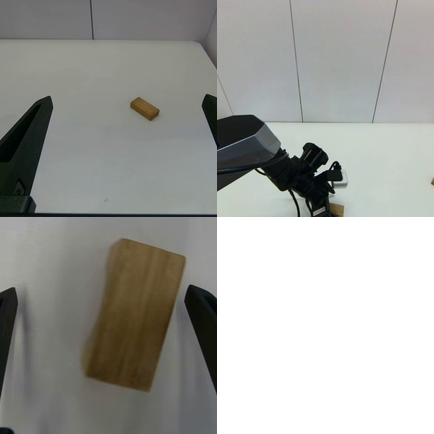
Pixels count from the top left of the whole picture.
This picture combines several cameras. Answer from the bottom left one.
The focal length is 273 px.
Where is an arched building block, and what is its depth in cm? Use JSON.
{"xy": [135, 314], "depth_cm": 11.3}
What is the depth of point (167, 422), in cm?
14.2
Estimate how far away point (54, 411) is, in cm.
13.6
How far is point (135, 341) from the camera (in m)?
0.11
